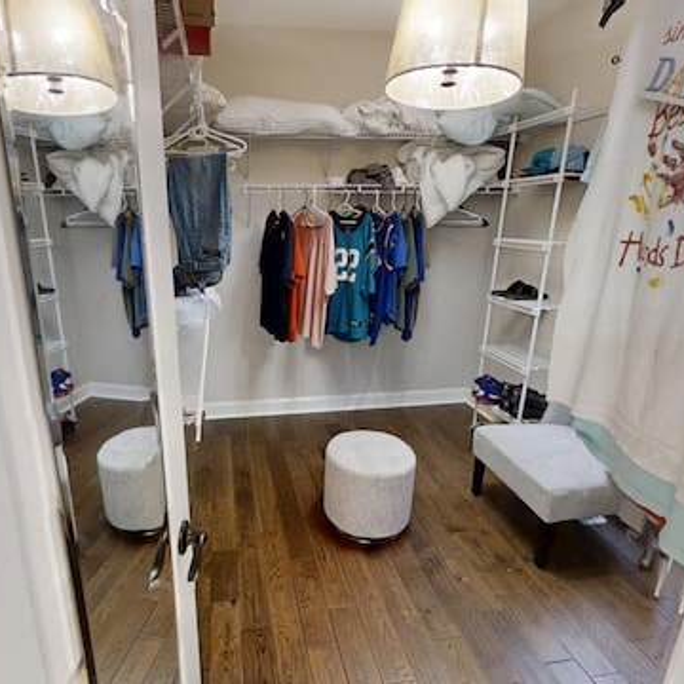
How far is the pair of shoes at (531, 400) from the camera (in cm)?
283.0
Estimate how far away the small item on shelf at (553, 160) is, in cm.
256.3
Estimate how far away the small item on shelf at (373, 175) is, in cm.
301.8
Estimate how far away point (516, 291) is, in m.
2.93
